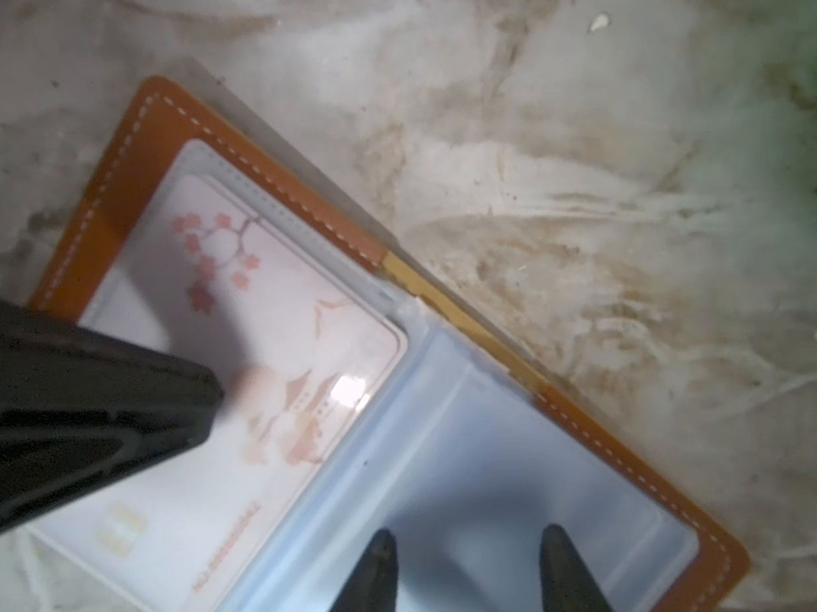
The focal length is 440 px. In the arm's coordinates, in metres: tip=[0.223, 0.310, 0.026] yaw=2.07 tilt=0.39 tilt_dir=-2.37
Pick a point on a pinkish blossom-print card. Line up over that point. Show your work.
Pinkish blossom-print card: pixel (210, 292)
Spot straight below the gripper: (467, 542)
Error right in the picture ≈ -0.056 m
Error up in the picture ≈ 0.052 m
Picture right, in the arm's axes = (cos(yaw), sin(yaw)) = (cos(2.07), sin(2.07)) = (-0.479, 0.878)
Picture up, in the arm's axes = (-sin(yaw), cos(yaw)) = (-0.878, -0.479)
Move = error right × picture right + error up × picture up = -0.056 × (-0.479, 0.878) + 0.052 × (-0.878, -0.479) = (-0.019, -0.074) m
Goal = tip + move = (0.223, 0.310) + (-0.019, -0.074) = (0.204, 0.236) m
Distance to move = √((-0.019)² + (-0.074)²) = 0.076 m
Lined up already (within 0.02 m)? 0.076 ≥ 0.02, so no
